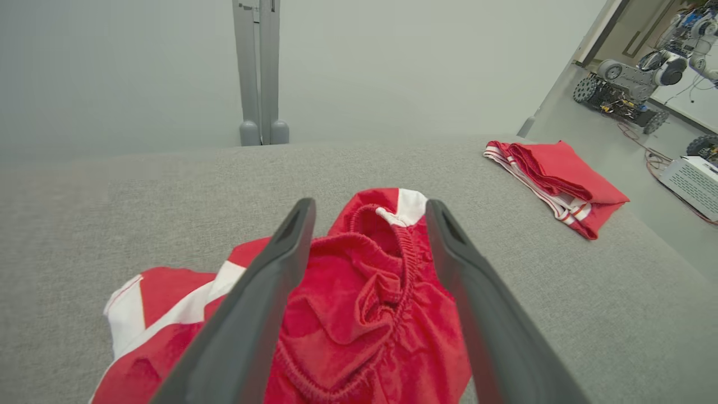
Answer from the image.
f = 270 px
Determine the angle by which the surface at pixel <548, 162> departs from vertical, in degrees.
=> 88
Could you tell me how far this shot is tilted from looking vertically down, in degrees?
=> 47
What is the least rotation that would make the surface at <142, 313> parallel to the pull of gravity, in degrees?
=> 83
